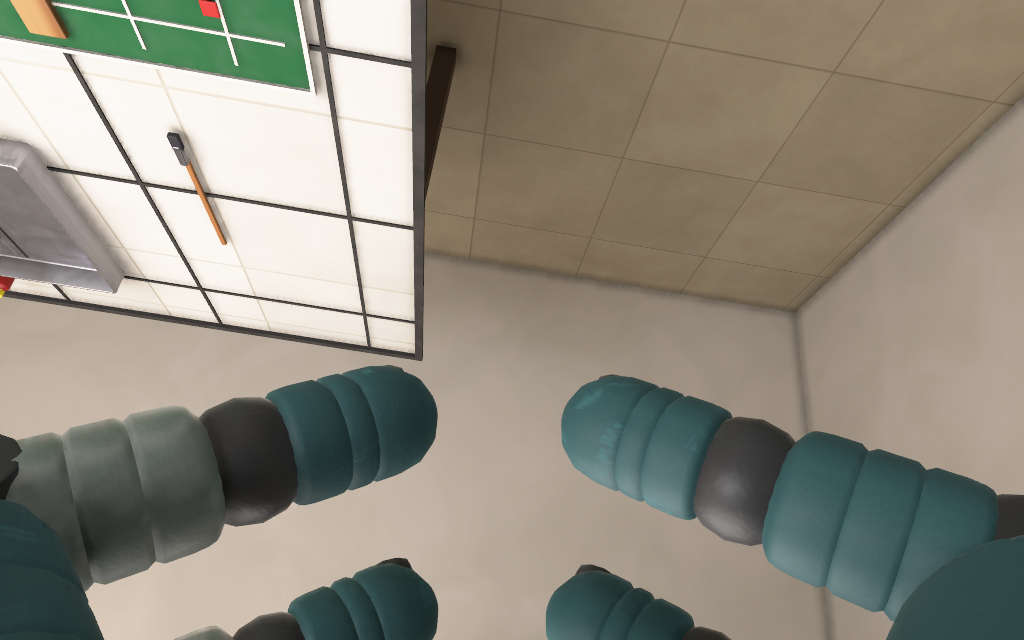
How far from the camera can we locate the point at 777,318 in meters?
2.490

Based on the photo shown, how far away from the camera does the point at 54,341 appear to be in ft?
6.908

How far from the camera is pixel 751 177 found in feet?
6.247

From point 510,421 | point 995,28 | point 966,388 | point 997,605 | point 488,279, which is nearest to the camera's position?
point 997,605

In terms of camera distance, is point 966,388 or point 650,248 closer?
point 966,388

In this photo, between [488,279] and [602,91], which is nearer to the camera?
[602,91]

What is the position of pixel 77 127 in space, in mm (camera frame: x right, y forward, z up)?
(-567, 863, 251)

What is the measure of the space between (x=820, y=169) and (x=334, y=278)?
4.626ft

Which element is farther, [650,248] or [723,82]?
[650,248]

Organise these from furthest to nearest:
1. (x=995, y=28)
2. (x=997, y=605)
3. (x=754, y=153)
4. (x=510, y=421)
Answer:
(x=510, y=421) > (x=754, y=153) > (x=995, y=28) > (x=997, y=605)

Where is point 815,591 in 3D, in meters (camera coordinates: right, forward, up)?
(0.934, 2.036, -0.836)

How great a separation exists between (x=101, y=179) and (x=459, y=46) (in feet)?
3.068

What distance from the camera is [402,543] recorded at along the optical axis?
6.406 ft

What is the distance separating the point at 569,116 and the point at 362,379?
1.786 metres

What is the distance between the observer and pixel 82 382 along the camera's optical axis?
205.6 centimetres

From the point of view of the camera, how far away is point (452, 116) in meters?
1.827

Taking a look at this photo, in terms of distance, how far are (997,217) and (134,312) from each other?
6.398ft

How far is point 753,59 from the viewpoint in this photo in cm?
155.9

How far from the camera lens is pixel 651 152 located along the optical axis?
73.29 inches

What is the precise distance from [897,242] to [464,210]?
1324 mm

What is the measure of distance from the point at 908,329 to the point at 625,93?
102.7cm

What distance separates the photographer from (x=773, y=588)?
6.643ft

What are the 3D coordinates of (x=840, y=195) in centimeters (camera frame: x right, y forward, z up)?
(95.7, 192.8, 36.3)
